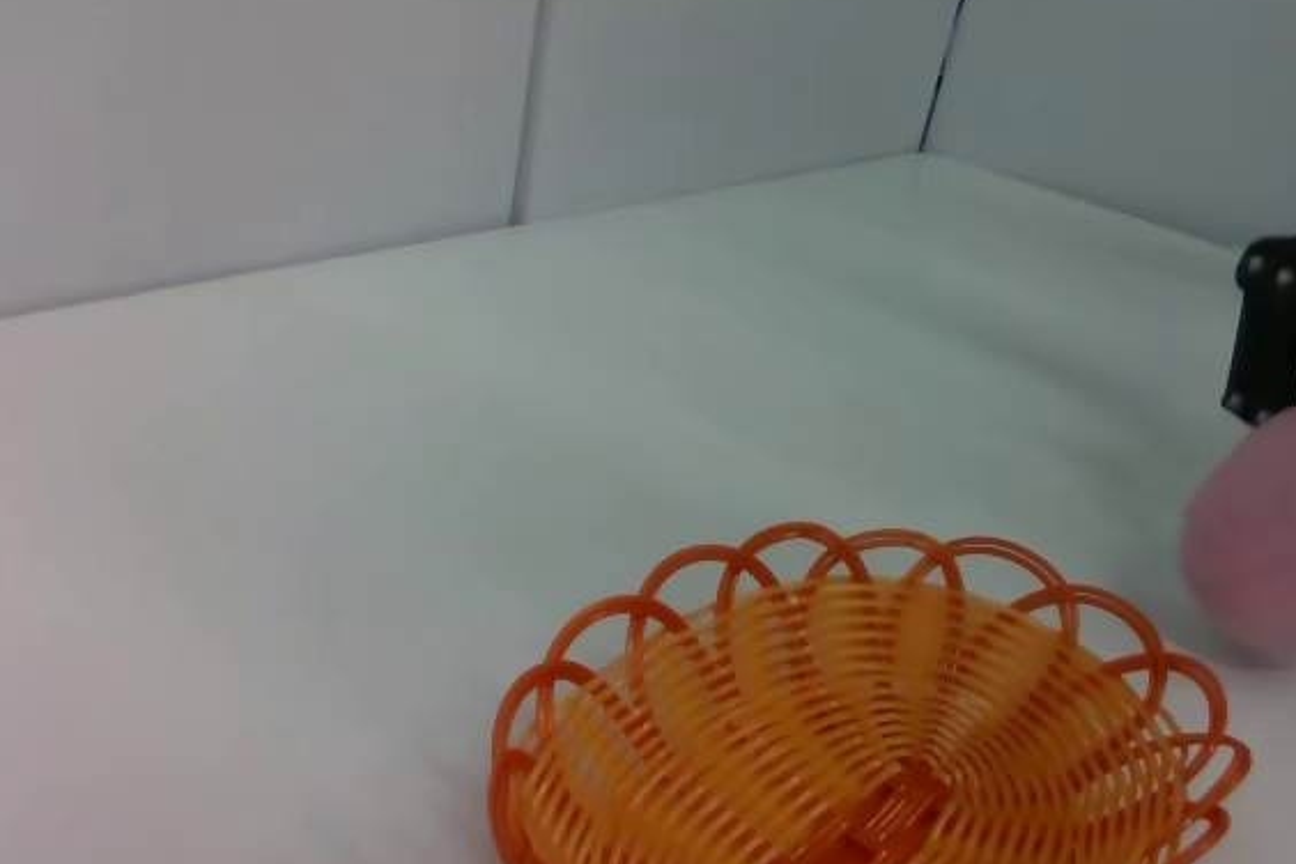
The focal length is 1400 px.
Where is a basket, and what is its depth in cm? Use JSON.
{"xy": [846, 796], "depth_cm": 30.4}
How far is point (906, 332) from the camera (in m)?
0.588
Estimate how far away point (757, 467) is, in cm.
44.9
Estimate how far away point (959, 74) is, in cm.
86.4
